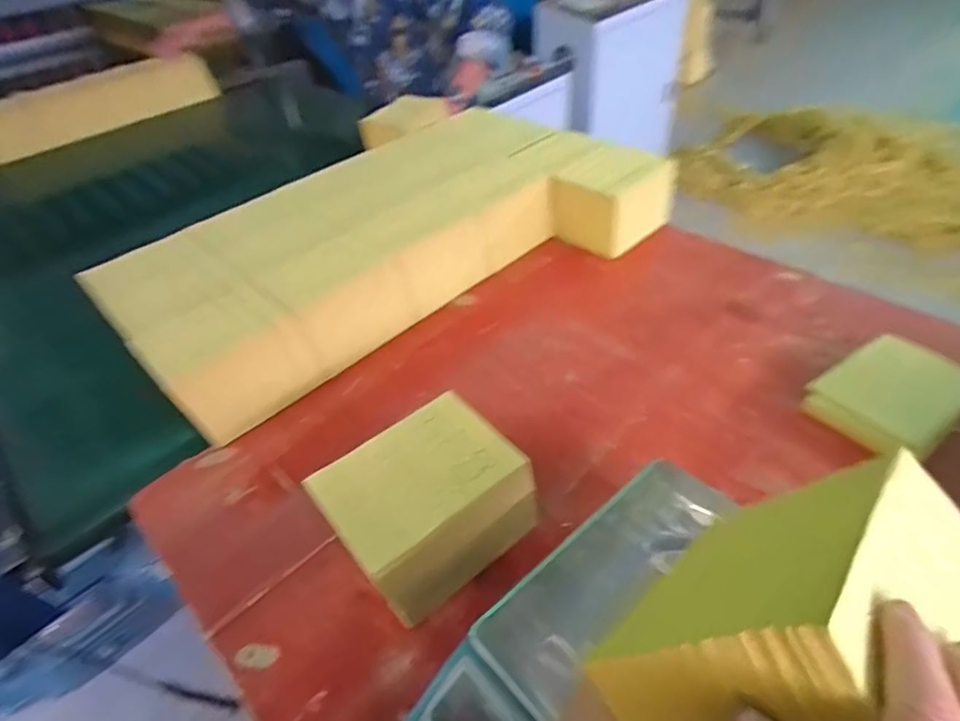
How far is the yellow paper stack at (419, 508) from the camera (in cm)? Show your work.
Edge pixels: (359, 567), (519, 448)
True span ≈ 19.1 cm
Span in the image = √((519 - 359)² + (567 - 448)²) = 199 px
Focal length ≈ 540 px
Distance from the camera = focal length · true span / span in the image = 540 · 19.1 / 199 = 51.8 cm
